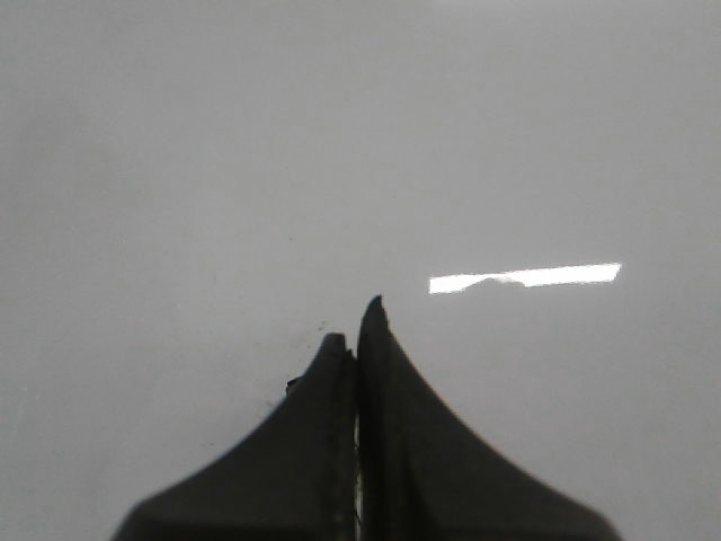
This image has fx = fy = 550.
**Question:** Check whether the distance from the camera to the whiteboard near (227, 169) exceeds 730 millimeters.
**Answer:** No

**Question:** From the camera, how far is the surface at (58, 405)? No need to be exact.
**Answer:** Estimated at 35 centimeters.

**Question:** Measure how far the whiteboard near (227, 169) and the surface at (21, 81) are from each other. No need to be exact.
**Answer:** Around 15 centimeters, point to point.

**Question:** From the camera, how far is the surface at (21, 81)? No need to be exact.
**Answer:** Looks like 38 centimeters.

